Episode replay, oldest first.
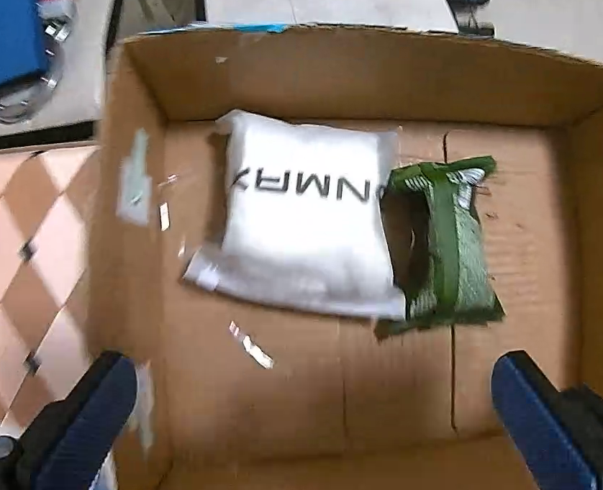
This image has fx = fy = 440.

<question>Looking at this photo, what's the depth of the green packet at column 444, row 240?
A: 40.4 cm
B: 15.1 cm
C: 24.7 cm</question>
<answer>C</answer>
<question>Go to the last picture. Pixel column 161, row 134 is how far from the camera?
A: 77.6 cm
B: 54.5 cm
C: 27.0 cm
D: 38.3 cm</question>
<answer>C</answer>
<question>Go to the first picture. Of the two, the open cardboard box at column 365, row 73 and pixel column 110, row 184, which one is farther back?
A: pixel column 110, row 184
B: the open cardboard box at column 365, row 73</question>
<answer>B</answer>
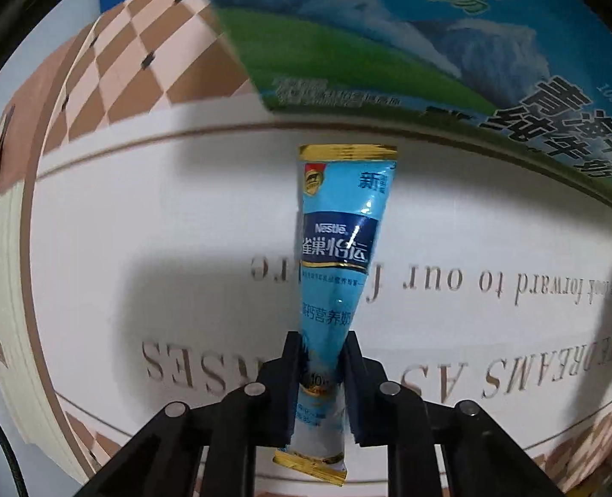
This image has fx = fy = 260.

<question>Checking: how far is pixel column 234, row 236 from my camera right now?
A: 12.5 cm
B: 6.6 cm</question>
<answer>A</answer>
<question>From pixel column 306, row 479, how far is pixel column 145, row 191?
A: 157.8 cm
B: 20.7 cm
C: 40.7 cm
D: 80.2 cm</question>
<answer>B</answer>
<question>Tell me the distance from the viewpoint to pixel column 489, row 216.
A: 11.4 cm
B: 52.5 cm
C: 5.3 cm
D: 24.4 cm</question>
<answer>A</answer>
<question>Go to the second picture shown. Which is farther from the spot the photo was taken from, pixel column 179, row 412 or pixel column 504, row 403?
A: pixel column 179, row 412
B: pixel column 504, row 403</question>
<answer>B</answer>
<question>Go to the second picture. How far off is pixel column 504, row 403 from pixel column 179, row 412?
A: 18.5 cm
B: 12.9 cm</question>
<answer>A</answer>
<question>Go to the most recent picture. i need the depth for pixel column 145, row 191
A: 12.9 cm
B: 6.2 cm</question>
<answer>A</answer>
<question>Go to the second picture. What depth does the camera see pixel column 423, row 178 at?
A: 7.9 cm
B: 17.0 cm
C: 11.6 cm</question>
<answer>C</answer>
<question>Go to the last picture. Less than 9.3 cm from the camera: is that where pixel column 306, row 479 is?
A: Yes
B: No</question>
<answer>B</answer>
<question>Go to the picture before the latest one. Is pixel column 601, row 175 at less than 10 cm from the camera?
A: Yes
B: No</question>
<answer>B</answer>
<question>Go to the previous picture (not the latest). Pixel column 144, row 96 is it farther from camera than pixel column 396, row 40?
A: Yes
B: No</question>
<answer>A</answer>
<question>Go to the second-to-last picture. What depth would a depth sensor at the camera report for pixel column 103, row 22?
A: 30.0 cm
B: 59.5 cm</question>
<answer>B</answer>
